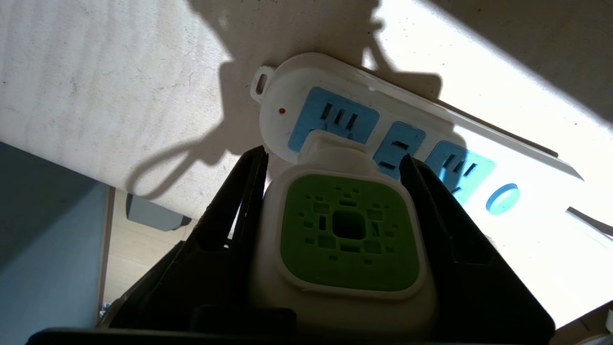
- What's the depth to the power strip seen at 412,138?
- 16.1 centimetres.
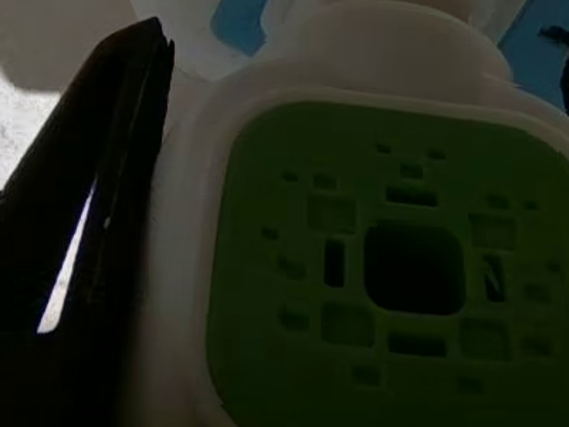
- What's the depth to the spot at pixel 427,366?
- 7.8 centimetres.
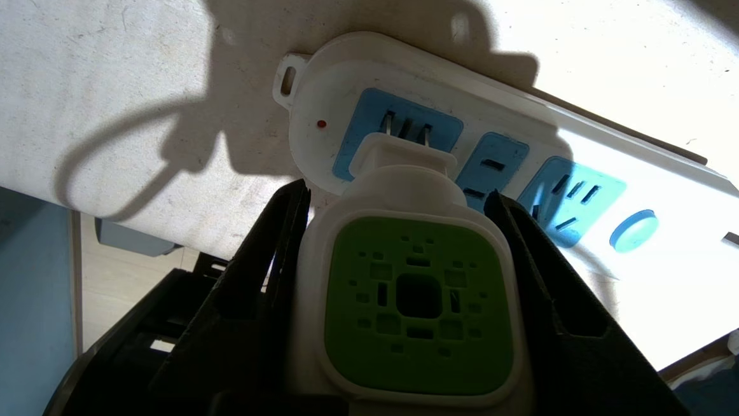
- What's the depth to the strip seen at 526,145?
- 14.9 centimetres.
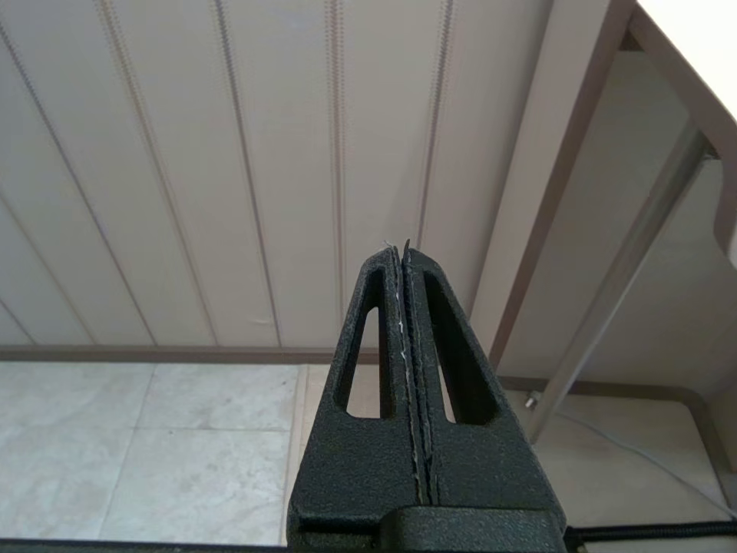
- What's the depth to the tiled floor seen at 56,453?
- 81.2 centimetres.
